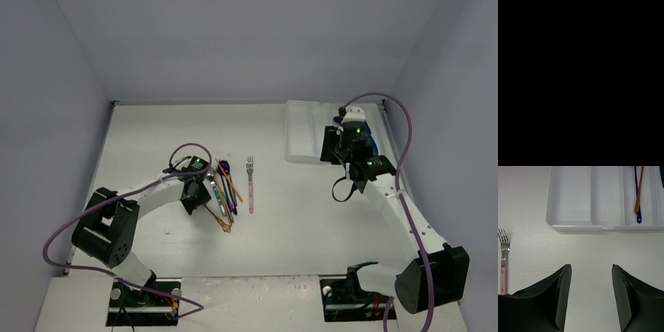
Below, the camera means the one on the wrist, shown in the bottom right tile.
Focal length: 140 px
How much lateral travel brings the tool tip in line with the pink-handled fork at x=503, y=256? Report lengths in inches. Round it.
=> Left 9 inches.
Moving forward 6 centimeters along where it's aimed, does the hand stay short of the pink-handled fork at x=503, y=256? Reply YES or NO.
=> YES.
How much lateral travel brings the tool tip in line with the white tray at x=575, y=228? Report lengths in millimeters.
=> Left 38 millimeters.
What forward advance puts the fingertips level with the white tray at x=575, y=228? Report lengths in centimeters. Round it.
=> 17 centimeters.
